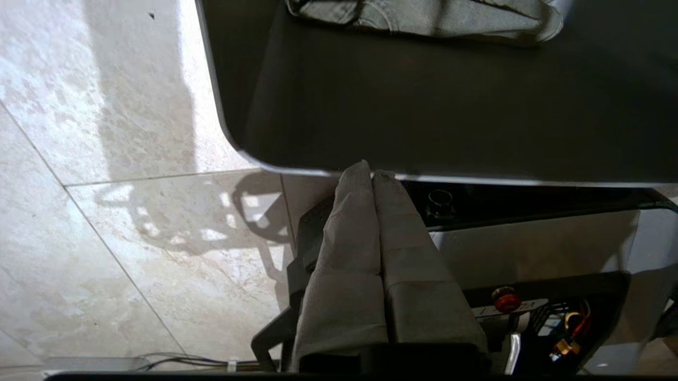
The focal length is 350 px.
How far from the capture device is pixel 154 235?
24.15 inches

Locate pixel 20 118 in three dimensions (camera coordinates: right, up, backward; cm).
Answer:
(-43.1, 10.1, -46.2)

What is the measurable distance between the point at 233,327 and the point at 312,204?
0.43 meters

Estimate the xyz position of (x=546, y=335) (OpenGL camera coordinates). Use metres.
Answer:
(0.331, -0.227, -0.541)

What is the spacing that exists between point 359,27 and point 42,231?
632 millimetres

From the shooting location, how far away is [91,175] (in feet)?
1.73

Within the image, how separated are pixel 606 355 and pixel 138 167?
735 mm

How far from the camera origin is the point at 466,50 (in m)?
0.35

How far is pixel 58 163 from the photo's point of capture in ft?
1.67

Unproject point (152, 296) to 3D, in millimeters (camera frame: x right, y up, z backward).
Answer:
(-395, -218, -723)

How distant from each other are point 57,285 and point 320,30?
73.0cm

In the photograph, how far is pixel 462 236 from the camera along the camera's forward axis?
0.982ft

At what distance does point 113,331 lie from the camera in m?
0.80

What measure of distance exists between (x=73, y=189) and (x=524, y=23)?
26.13 inches

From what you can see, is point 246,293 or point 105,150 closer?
point 105,150

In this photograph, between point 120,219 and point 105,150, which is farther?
point 120,219

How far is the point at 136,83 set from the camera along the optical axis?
1.454 ft

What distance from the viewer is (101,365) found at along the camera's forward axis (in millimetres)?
855

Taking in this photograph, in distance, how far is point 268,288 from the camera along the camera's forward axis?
0.73 metres

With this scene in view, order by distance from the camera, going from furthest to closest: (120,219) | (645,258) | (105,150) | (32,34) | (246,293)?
(246,293) → (120,219) → (105,150) → (32,34) → (645,258)

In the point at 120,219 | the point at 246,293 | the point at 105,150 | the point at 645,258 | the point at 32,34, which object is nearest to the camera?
the point at 645,258

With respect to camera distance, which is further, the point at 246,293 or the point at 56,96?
the point at 246,293

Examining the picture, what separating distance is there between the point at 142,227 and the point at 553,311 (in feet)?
2.25
